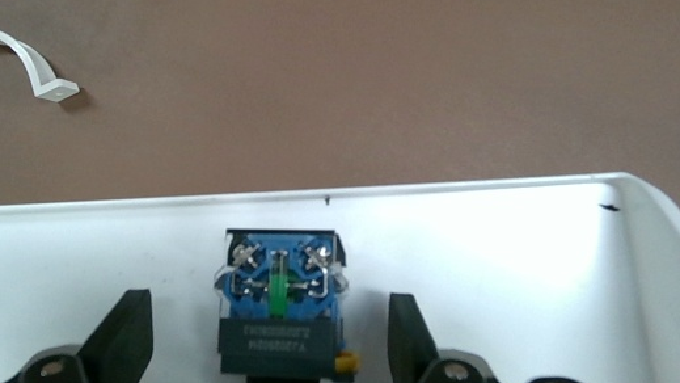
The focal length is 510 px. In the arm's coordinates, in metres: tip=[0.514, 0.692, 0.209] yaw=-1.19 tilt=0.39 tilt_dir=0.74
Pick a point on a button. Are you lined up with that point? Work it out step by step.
Button: pixel (278, 307)
Where the gripper would land: (273, 311)
Gap right in the image ~ 0.006 m
Gap up in the image ~ 0.003 m
Image right, in the arm's axes = (cos(yaw), sin(yaw)) = (cos(-1.19), sin(-1.19)) = (0.372, -0.928)
Image up, in the arm's axes = (-sin(yaw), cos(yaw)) = (0.928, 0.372)
Move = gap right * image right + gap up * image up = 0.006 * (0.372, -0.928) + 0.003 * (0.928, 0.372) = (0.005, -0.004) m
Goal = tip + move = (0.514, 0.692) + (0.005, -0.004) = (0.519, 0.688) m
Length of the move = sqrt(0.005**2 + (-0.004)**2) = 0.006 m
Lined up (within 0.02 m)? 0.006 < 0.02, so yes
